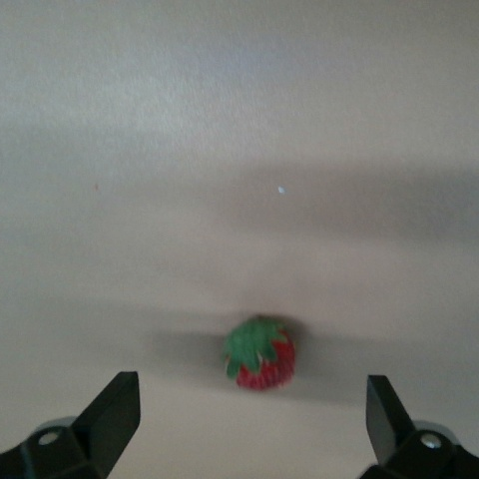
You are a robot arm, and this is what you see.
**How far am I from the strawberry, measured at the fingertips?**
approx. 0.016 m

